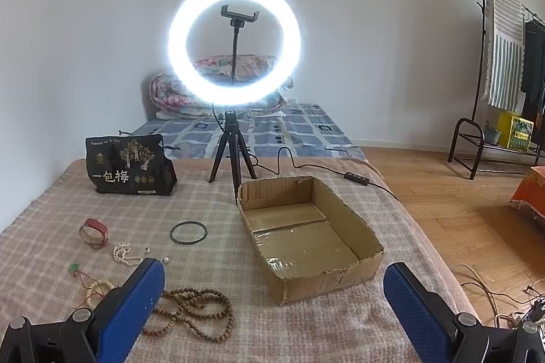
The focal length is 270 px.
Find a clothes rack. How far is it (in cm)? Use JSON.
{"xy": [478, 158], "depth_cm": 141.2}
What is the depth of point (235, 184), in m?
0.584
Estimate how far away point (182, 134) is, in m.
1.075
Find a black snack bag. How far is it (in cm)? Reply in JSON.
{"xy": [120, 164], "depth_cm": 56.9}
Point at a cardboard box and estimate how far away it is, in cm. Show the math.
Position in the image: (313, 246)
Opposite edges: (256, 250), (355, 213)
Apparent span = √((355 - 256)² + (250 - 213)²) = 106 px
Actual span ≈ 18.0 cm
Distance from the camera = focal length · actual span / apparent span = 270 · 18.0 / 106 = 45.8 cm
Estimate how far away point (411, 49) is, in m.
1.591
